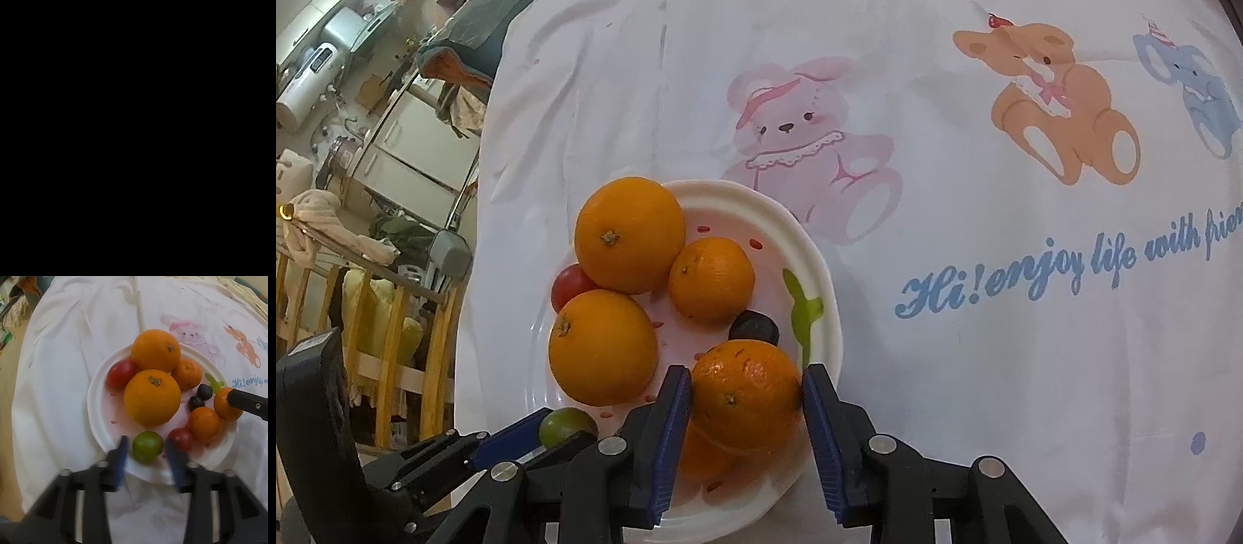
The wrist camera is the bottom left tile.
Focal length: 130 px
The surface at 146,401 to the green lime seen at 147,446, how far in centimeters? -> 4.0
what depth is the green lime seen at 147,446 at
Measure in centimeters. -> 10.6
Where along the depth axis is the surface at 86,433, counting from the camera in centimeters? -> 13.5
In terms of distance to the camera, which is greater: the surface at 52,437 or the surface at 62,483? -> surface at 52,437
